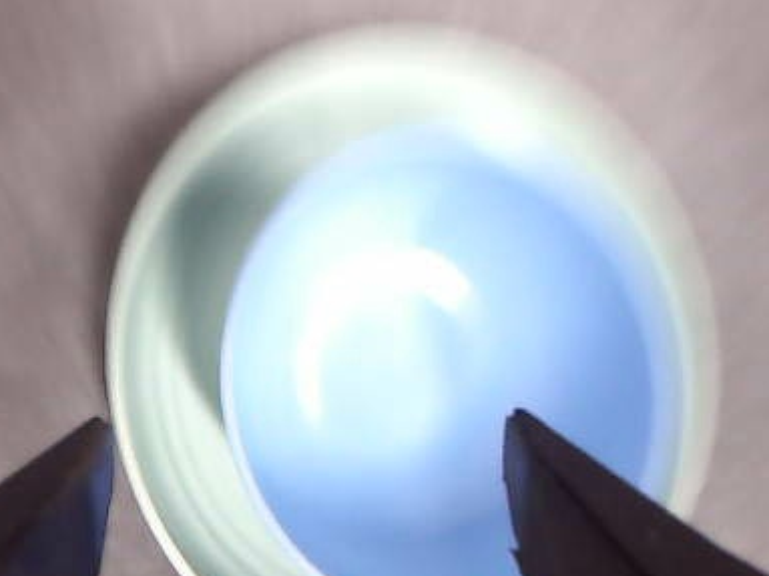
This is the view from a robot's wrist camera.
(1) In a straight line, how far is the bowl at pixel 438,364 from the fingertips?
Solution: The separation between the fingertips and the bowl at pixel 438,364 measures 19.5 cm.
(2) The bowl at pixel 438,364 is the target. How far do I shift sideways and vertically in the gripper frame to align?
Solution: The in-plane displacement from the gripper axis to the bowl at pixel 438,364 amounts to 4.2 cm right and 8.4 cm down.
